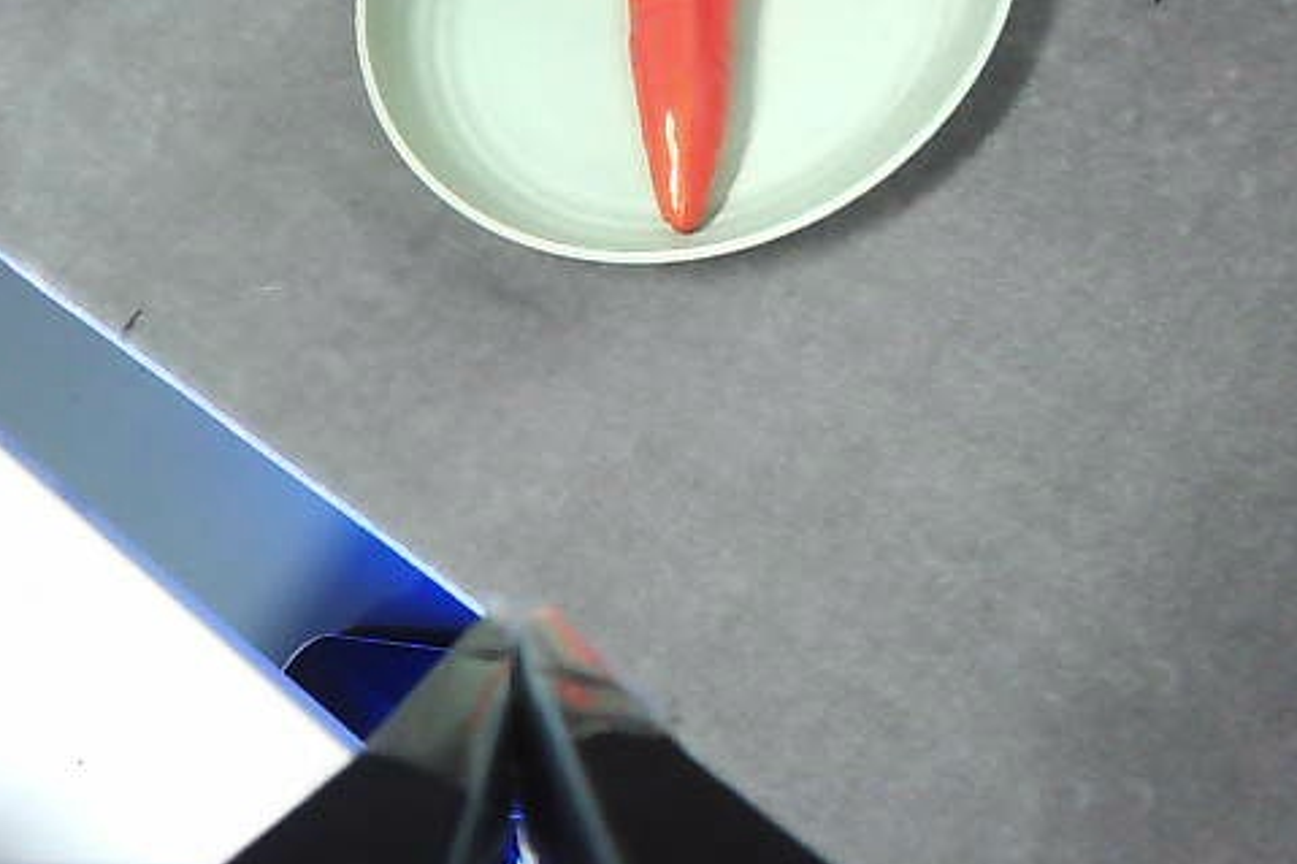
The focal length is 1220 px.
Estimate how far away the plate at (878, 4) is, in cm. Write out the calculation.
True span ≈ 19.4 cm
Edge pixels: (356, 12), (1008, 12)
Span in the image = 1008 - 356 = 652 px
Distance from the camera = focal length × true span / span in the image = 1220 × 19.4 / 652 = 36.3 cm
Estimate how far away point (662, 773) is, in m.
0.094
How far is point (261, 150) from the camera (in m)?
0.412
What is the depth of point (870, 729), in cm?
31.1
